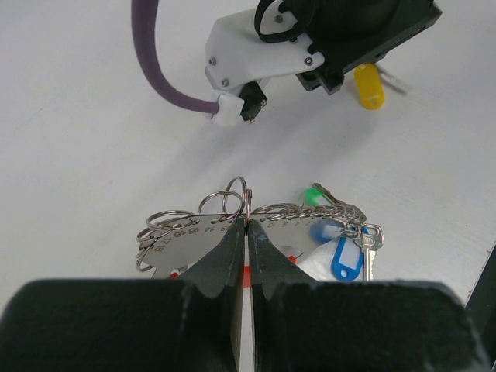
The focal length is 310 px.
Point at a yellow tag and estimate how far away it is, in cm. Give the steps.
Position in the image: (367, 77)
Edges: (358, 89), (380, 83)
Apparent size = sqrt((380 - 358)^2 + (89 - 83)^2) = 23 px
Actual size: about 2.1 cm
Depth = focal length * actual size / apparent size = 310 * 2.1 / 23 = 28.3 cm
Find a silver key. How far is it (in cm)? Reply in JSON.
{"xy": [370, 240], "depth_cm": 24.1}
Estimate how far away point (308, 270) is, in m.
0.240
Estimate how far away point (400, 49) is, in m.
0.324
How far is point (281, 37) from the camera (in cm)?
19.0
